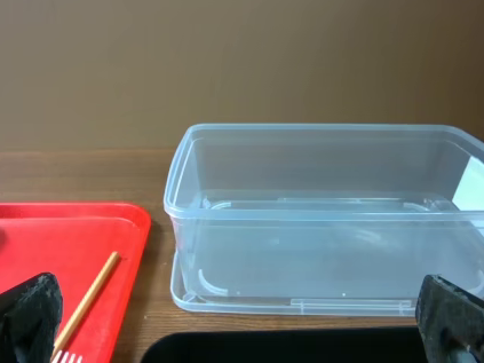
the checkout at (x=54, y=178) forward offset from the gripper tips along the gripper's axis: Checkout not visible.
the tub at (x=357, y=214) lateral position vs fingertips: 3.4 inches right.
